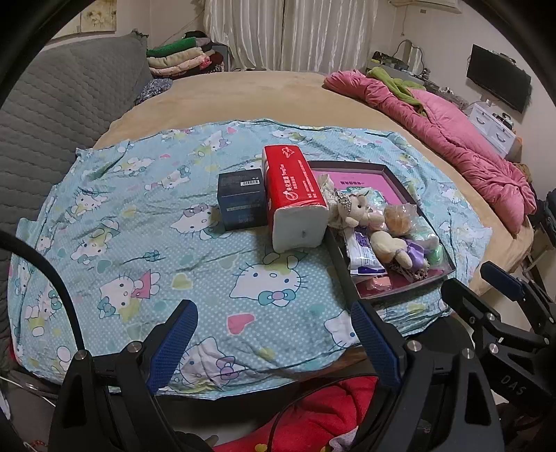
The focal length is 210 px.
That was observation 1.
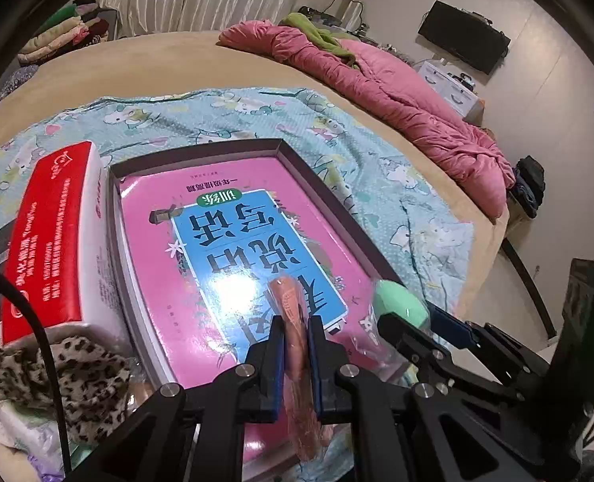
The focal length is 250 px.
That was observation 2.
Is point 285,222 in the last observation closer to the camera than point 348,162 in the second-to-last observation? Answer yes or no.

yes

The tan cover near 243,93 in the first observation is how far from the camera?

834 mm

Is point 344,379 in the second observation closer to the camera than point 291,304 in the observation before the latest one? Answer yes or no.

yes

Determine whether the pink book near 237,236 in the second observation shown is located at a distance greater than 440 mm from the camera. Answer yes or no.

no

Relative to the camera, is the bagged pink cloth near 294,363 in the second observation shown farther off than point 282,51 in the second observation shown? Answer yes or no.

no

